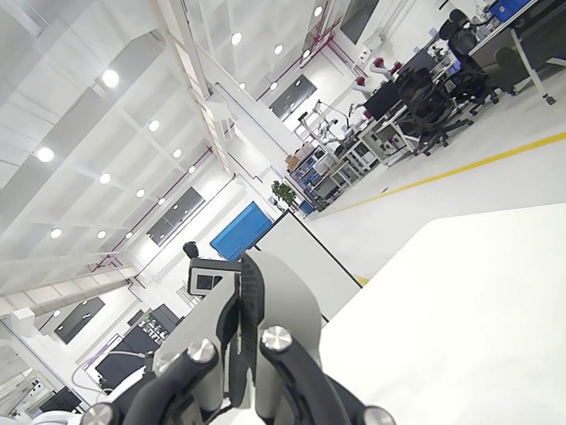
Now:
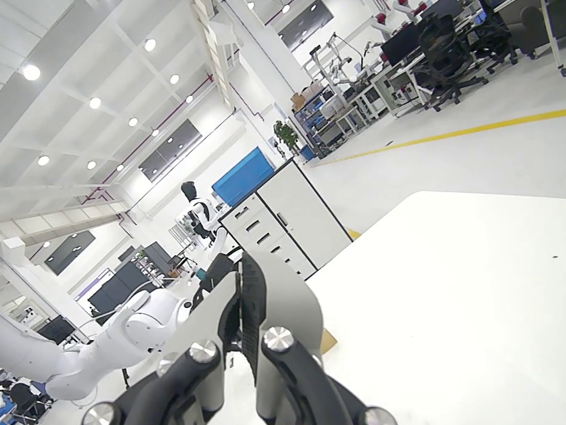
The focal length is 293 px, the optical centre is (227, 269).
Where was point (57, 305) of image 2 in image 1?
[64, 375]
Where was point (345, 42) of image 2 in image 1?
[331, 107]
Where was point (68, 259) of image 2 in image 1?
[78, 327]
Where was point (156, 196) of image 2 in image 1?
[163, 260]
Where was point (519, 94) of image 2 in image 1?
[509, 128]
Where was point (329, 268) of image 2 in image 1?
[339, 316]
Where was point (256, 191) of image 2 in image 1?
[256, 244]
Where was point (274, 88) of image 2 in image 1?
[269, 153]
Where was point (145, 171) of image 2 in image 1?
[152, 236]
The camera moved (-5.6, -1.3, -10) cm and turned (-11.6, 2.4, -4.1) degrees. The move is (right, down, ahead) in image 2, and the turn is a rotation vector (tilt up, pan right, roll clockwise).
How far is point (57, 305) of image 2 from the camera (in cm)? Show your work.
Match in image 1: (64, 375)
Lens distortion: too large to triangulate
Estimated depth ≈ 513.3 cm
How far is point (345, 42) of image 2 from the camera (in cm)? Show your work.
Match in image 1: (331, 107)
Lens distortion: too large to triangulate
Estimated depth ≈ 543.7 cm
